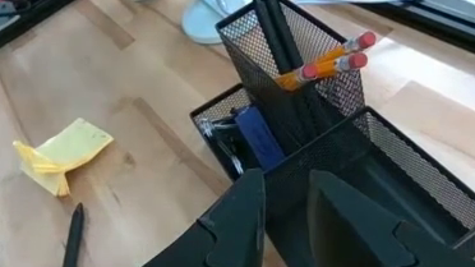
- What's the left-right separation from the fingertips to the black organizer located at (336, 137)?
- Right: 44 millimeters
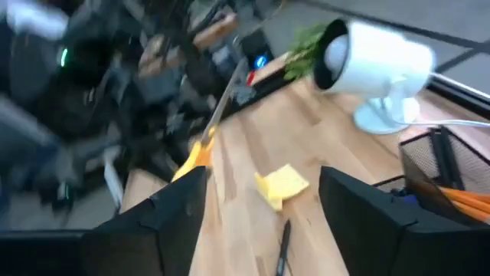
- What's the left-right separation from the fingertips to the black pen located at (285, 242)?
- Right: 50 millimeters
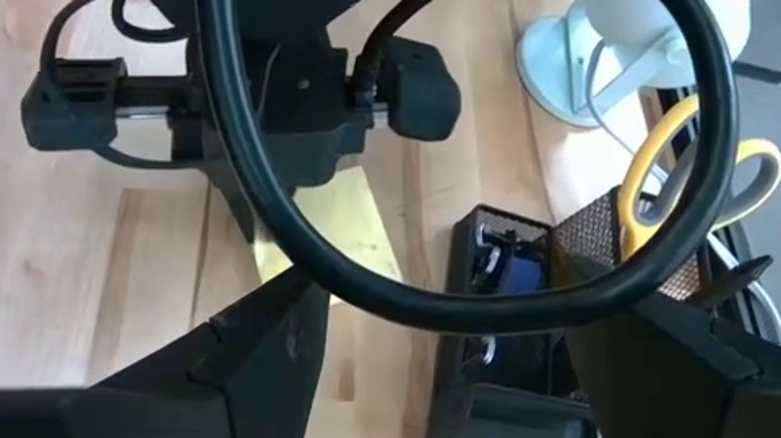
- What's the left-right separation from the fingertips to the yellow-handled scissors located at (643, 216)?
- Right: 104 millimeters
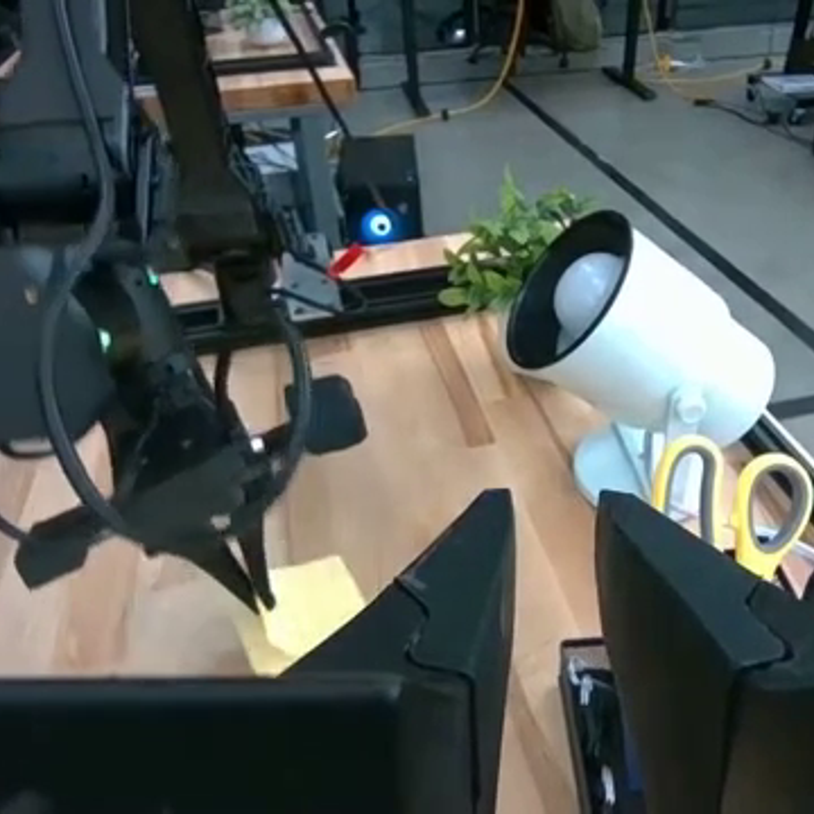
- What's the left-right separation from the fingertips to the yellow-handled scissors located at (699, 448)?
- Right: 82 millimeters
